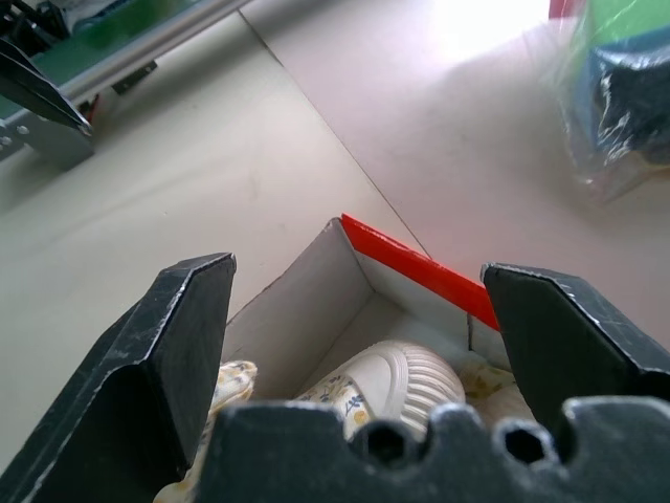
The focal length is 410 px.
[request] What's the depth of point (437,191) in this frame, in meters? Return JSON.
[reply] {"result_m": 0.286}
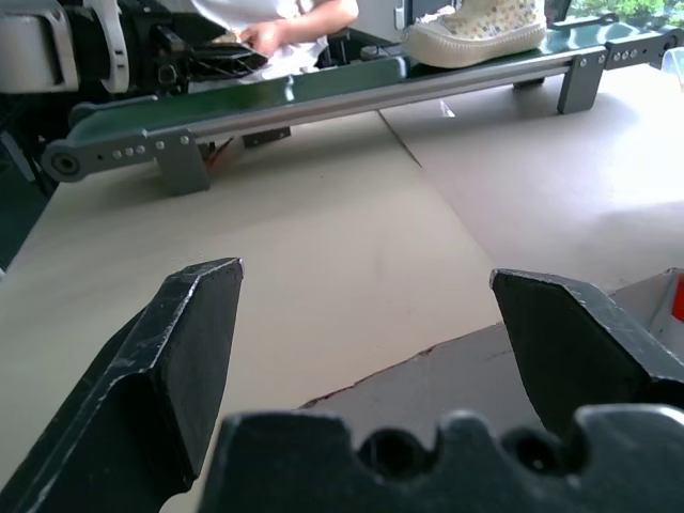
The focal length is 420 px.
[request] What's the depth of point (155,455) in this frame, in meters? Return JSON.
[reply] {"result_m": 0.063}
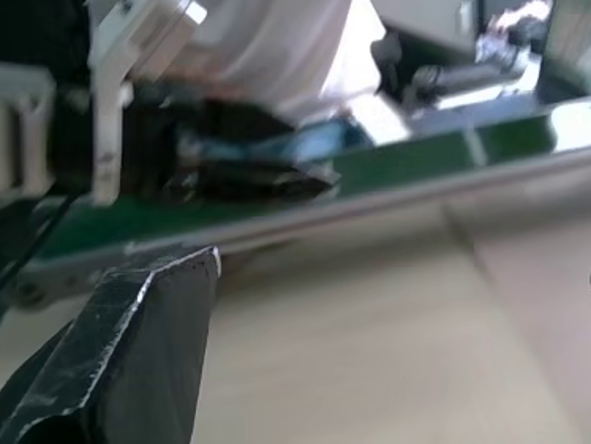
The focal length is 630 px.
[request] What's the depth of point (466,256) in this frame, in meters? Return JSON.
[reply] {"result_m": 0.461}
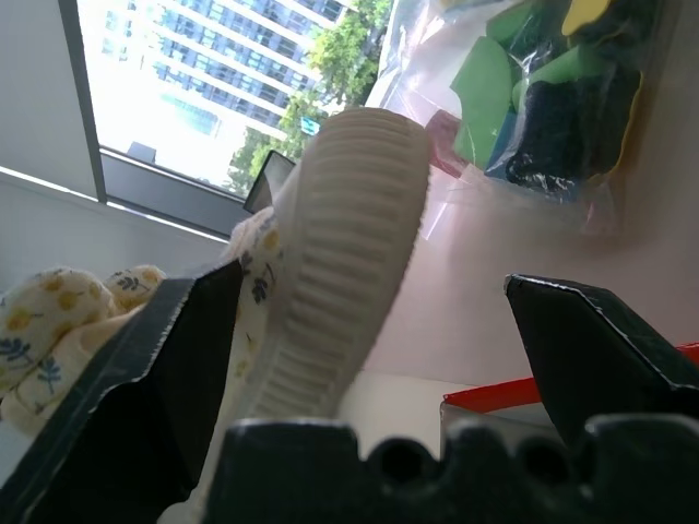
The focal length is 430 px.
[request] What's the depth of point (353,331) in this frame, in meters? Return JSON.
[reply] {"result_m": 0.093}
